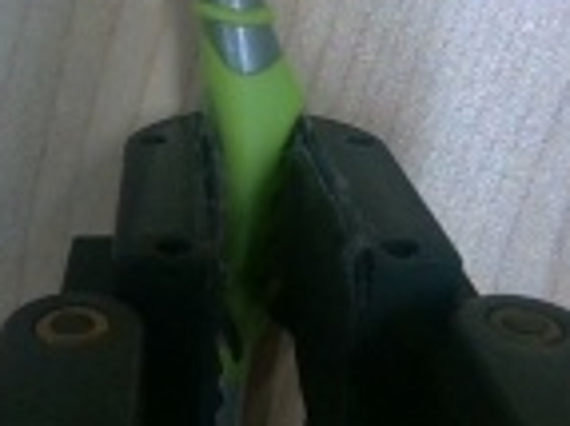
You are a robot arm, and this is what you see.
Relative to the camera, is the surface at (17, 284) nearer than the surface at (193, 408)? Write 1 for yes and 0 for no.

0

Compute the depth of the surface at (304, 69) in camera coordinates. Answer in a sentence.

The distance between the lens and the surface at (304, 69) is 10.2 centimetres.

camera to the surface at (504, 21) distance pls
Answer in a sentence.

From the viewpoint of this photo, the surface at (504, 21) is 10.6 centimetres away.

What depth does the camera see the surface at (396, 304) at? Answer in a sentence.

The camera is separated from the surface at (396, 304) by 7.5 centimetres.

